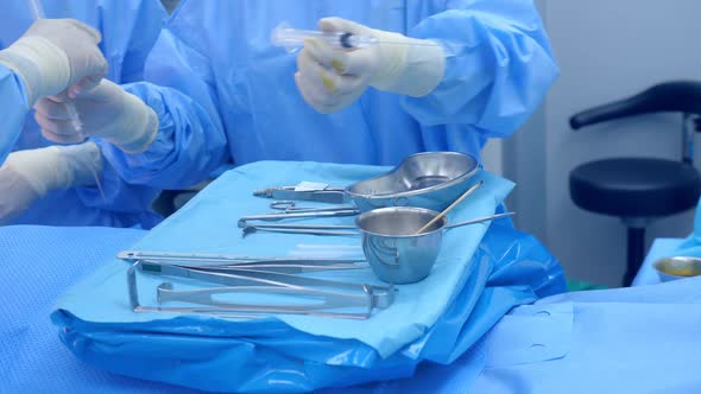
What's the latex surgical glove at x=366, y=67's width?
0.1 meters

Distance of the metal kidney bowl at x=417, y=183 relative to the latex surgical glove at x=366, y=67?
0.2 meters

